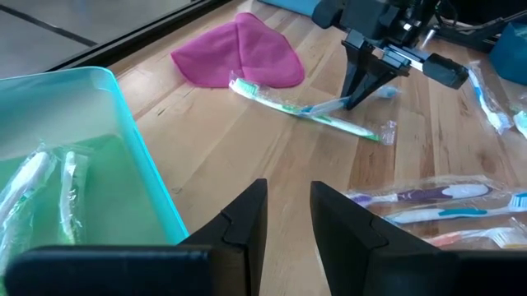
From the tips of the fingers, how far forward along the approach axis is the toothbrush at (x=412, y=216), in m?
0.108 m.

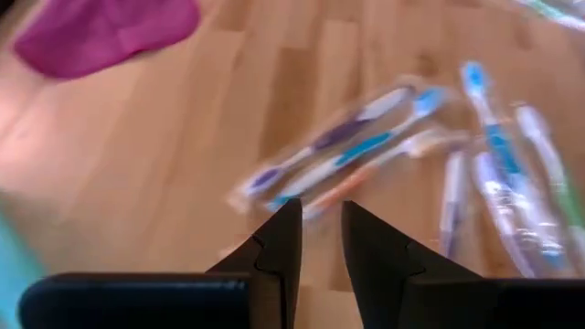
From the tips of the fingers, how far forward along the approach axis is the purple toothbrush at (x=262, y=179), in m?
0.124 m.

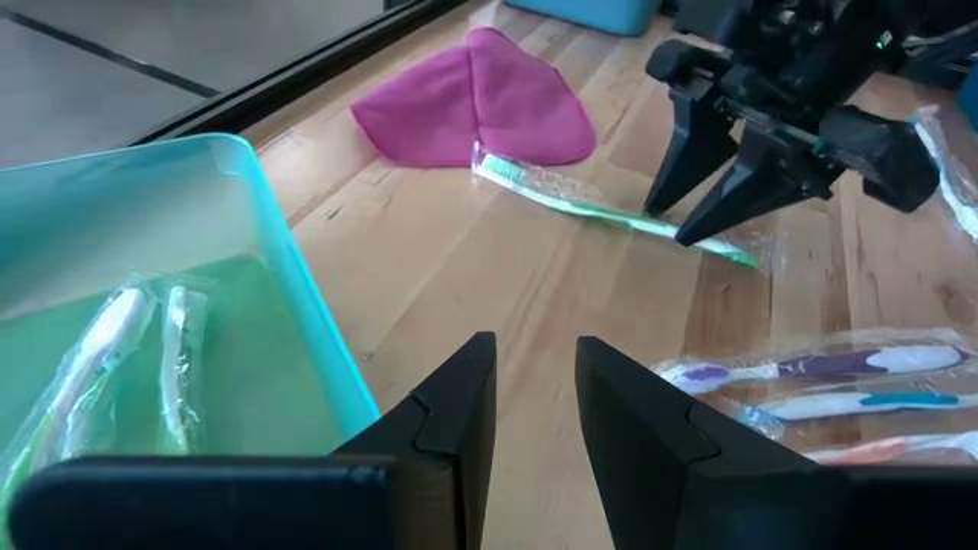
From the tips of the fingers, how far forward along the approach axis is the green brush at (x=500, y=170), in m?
0.257 m.

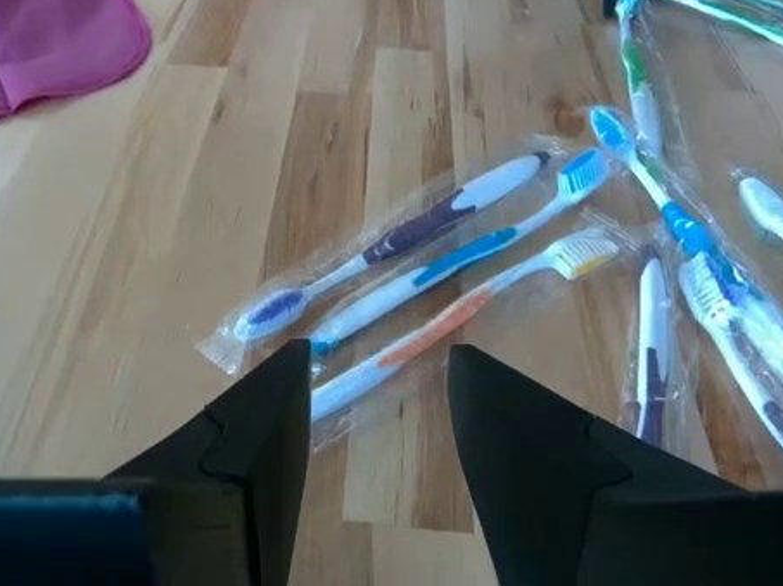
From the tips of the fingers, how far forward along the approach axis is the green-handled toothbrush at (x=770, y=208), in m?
0.153 m.

